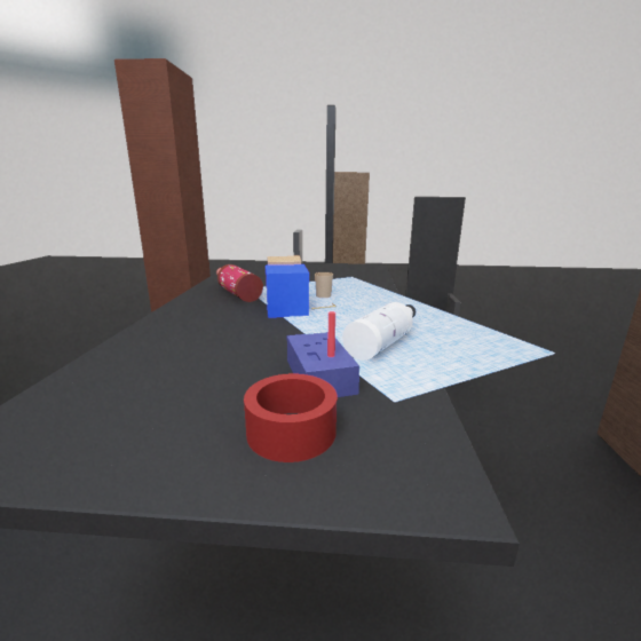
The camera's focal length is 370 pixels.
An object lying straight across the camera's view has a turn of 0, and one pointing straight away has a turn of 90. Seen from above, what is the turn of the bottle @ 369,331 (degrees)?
54°
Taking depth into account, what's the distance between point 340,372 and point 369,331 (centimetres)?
12.0 cm
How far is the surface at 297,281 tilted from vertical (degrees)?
0°
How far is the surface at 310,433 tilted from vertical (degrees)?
0°
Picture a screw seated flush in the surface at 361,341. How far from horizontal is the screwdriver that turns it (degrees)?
0°
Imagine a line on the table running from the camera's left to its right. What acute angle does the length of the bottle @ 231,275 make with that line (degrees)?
57°
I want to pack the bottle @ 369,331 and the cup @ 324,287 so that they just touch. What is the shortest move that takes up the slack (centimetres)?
24.7 cm
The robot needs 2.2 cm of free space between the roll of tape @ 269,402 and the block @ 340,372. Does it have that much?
no
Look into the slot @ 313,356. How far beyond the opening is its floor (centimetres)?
0.5 cm
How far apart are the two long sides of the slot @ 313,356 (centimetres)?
1.4 cm
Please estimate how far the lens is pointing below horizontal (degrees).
19°
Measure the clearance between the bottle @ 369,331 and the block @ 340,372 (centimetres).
2.0 cm
